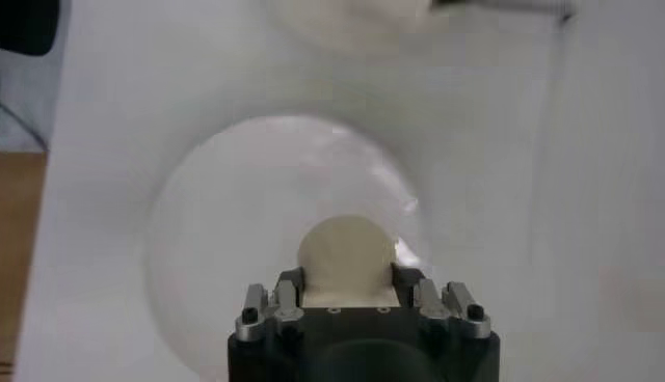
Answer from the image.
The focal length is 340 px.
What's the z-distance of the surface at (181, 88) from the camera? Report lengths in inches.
14.2 in

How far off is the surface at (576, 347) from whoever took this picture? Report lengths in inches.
20.1 in

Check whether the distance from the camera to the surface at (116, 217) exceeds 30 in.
Nope

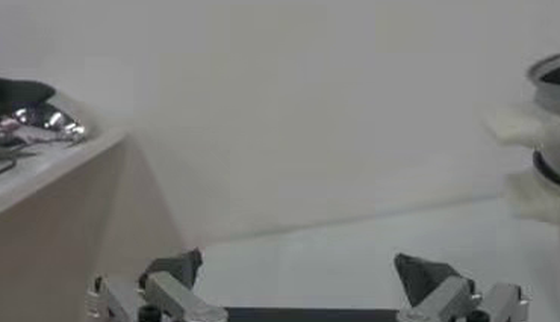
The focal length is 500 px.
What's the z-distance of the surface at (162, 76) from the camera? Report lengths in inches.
28.6 in

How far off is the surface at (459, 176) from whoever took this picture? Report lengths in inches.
28.2 in

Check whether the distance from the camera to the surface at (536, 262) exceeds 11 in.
Yep

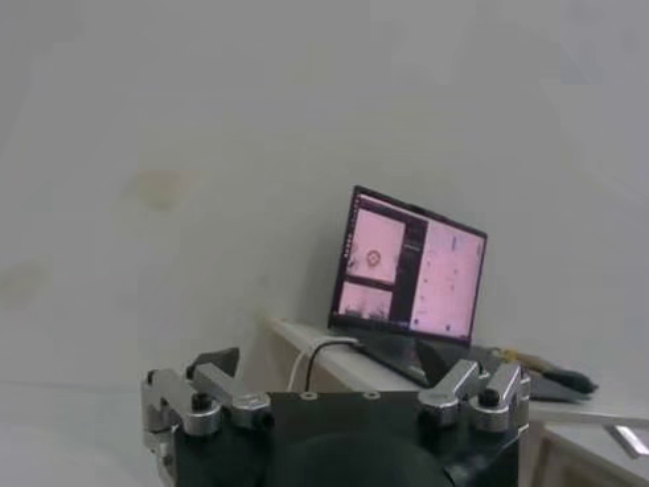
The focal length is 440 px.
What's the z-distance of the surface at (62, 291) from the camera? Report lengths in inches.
24.6 in

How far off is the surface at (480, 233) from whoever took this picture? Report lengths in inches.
37.7 in

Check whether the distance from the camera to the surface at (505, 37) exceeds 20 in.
Yep

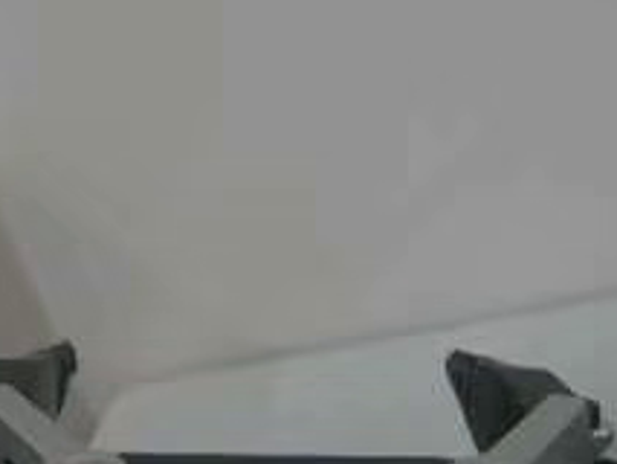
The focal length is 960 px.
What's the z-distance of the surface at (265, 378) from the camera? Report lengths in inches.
29.2 in

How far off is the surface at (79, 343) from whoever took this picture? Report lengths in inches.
30.9 in

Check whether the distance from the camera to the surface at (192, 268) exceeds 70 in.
Nope

